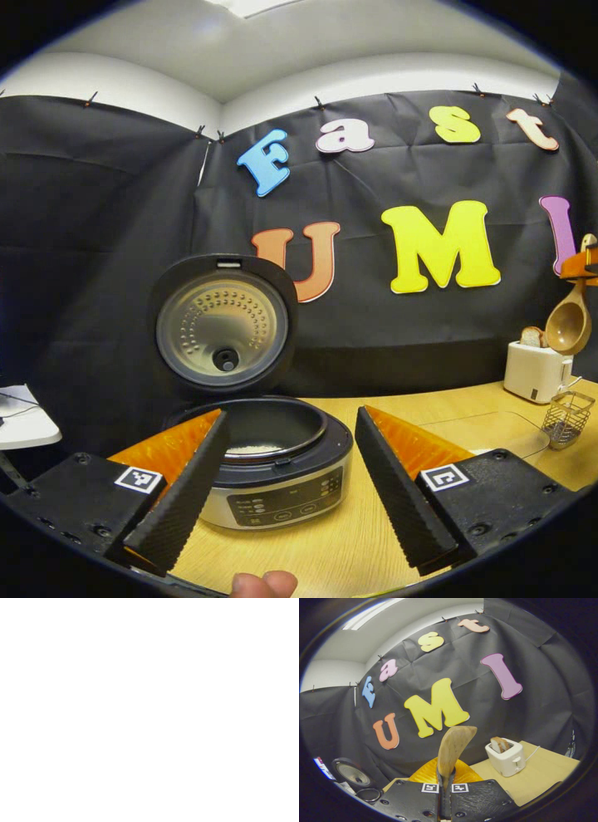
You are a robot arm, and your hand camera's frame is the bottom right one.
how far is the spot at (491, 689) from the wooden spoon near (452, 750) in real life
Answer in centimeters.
about 50.1 centimeters
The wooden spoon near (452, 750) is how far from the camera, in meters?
about 0.086 meters
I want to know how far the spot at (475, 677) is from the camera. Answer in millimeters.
about 527 millimeters
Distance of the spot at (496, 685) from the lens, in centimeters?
about 49.3 centimeters
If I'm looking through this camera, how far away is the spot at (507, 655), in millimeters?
about 467 millimeters
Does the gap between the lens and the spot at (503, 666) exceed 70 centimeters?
no
